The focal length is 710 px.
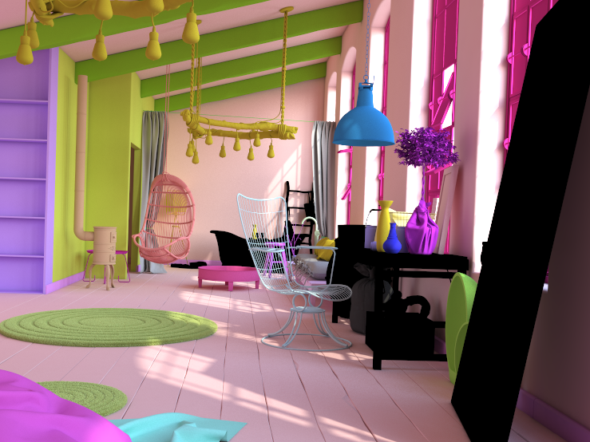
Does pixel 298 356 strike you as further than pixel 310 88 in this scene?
No

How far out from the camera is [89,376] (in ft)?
14.4

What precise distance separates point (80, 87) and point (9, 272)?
2.57m

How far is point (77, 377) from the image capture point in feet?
14.3

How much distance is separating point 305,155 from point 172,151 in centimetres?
264

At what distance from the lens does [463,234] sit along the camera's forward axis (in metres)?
5.27

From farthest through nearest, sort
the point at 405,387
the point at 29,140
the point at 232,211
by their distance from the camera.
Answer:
the point at 232,211 > the point at 29,140 > the point at 405,387

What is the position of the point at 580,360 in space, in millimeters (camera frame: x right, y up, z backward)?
(1374, -673, -3456)

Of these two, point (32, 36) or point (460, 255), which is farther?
point (460, 255)

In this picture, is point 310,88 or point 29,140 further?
point 310,88

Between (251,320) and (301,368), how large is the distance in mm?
2210

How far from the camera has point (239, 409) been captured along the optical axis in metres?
3.81

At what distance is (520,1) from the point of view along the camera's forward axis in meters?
4.94

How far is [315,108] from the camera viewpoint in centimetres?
1422

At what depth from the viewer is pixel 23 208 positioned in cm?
869

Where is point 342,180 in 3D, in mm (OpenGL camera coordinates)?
(806, 681, -12016)

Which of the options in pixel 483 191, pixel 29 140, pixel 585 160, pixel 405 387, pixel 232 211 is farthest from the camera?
pixel 232 211

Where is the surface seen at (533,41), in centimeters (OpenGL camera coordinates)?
(135, 102, -407)

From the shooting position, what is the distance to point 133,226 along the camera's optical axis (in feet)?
39.6

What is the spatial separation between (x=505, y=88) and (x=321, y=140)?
7.41 m

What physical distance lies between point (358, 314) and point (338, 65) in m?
6.91

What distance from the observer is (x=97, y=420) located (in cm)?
263

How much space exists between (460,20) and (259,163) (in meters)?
8.82
